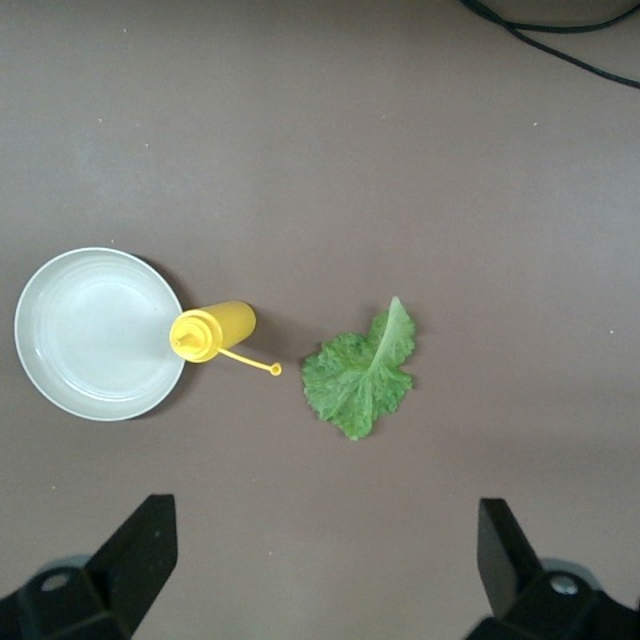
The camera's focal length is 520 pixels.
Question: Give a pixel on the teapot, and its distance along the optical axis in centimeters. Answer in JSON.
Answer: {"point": null, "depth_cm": null}

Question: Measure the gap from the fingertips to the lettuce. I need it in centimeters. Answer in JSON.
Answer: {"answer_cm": 42.3}

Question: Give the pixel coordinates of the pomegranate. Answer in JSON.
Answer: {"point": null}

